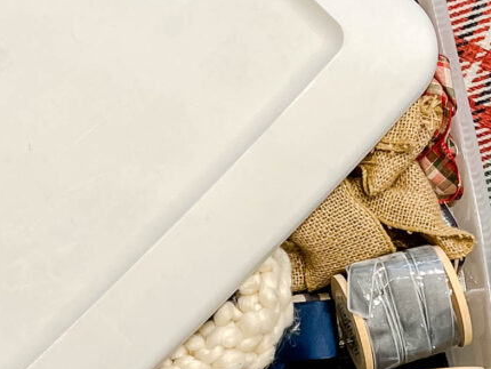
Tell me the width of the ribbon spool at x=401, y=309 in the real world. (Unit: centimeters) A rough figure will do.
9cm

